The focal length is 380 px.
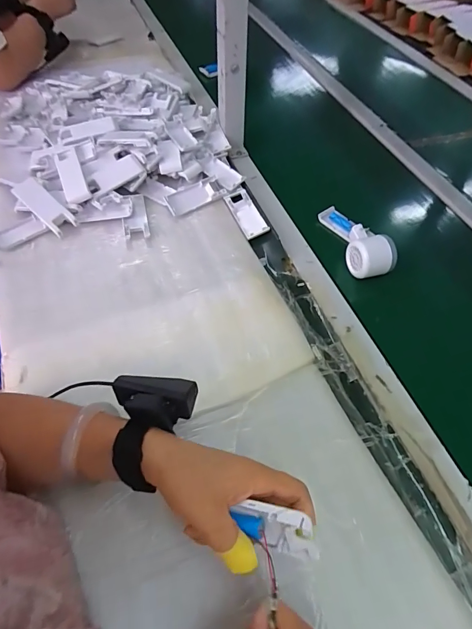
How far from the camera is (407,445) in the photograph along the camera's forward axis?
415mm

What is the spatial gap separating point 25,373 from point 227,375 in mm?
236

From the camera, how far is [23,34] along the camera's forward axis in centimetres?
87.9

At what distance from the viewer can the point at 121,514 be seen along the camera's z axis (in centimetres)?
36.6

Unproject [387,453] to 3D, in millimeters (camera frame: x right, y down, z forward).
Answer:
(169, 154, 412)

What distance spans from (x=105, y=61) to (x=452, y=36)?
989 millimetres

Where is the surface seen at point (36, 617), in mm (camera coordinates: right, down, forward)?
(-133, 203, 261)

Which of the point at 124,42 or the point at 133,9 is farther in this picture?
the point at 133,9

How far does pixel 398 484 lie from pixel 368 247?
30.7cm

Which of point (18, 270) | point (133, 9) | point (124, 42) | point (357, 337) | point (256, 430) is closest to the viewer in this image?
point (256, 430)

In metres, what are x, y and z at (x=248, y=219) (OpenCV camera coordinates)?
(0.022, -0.156, 0.626)

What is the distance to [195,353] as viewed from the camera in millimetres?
468

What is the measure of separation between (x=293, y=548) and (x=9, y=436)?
246 millimetres

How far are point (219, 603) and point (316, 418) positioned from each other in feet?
0.639

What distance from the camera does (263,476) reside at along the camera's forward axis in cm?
29.5

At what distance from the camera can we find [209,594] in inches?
13.25

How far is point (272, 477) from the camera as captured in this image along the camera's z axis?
0.298m

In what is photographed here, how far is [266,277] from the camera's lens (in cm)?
55.1

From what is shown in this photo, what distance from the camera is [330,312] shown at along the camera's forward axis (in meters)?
0.524

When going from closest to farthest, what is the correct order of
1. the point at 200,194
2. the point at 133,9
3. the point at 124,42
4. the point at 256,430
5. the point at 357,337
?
the point at 256,430, the point at 357,337, the point at 200,194, the point at 124,42, the point at 133,9

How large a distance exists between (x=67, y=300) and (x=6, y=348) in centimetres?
9.5

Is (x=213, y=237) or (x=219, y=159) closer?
(x=213, y=237)
